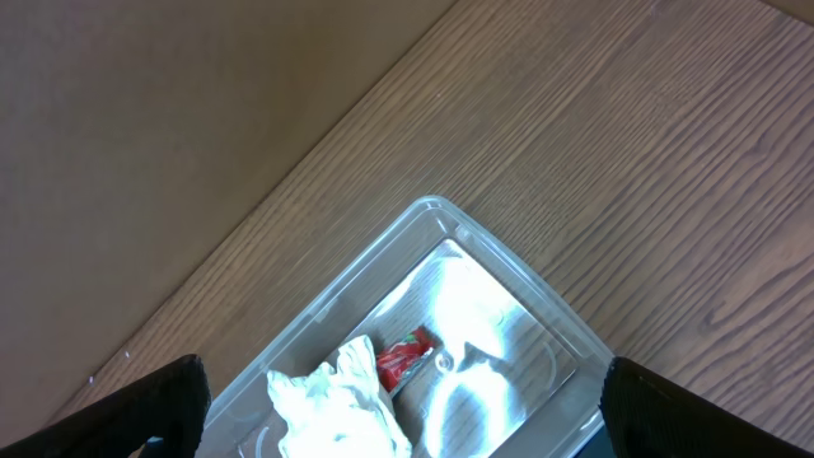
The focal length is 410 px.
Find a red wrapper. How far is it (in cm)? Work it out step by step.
Location: (400, 358)
Edges: (380, 380), (424, 329)
Apparent size = sqrt((424 - 380)**2 + (380 - 329)**2) = 67 px
True size ~ 6.0 cm
Distance = focal length * true size / apparent size = 410 * 6.0 / 67 = 36.7 cm
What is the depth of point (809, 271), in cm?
31.2
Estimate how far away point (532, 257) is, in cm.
36.5
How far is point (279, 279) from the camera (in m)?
0.424
